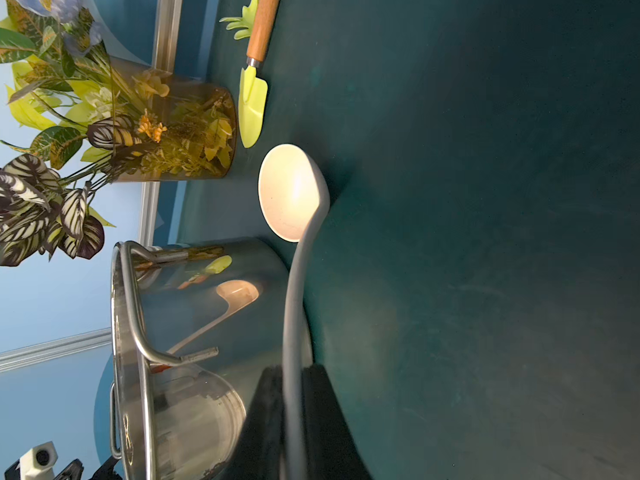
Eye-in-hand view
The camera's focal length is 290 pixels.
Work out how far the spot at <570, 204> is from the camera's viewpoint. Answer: That's 16.0 centimeters.
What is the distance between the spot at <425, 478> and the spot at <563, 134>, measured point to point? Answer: It's about 23.0 centimeters.
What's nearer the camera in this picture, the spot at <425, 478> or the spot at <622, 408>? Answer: The spot at <622, 408>, it seems.
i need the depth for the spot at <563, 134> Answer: That's 15.9 centimeters.
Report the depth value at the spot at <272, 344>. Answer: Somewhere near 27.0 centimeters.
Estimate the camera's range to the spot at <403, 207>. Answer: Looks like 22.7 centimeters.
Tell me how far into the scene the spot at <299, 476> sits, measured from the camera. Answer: Around 6.7 centimeters.
